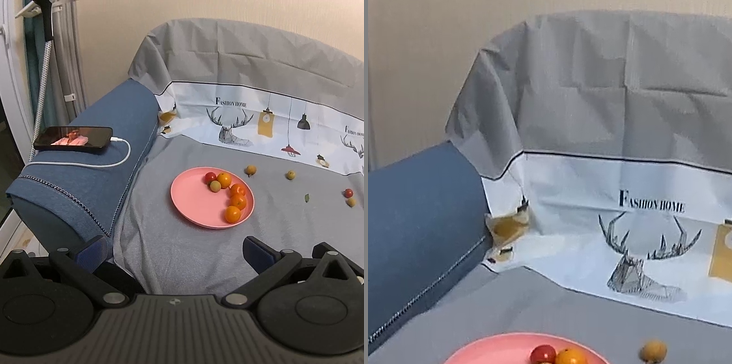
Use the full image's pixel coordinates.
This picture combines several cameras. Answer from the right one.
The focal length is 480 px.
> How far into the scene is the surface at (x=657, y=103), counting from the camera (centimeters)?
82.1 cm
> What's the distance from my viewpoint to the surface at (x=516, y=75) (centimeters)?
89.2 cm
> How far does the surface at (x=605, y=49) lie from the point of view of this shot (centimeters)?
85.3 cm
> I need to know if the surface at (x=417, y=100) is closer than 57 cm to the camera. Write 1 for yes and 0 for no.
0
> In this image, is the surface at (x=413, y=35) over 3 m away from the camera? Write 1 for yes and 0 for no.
0
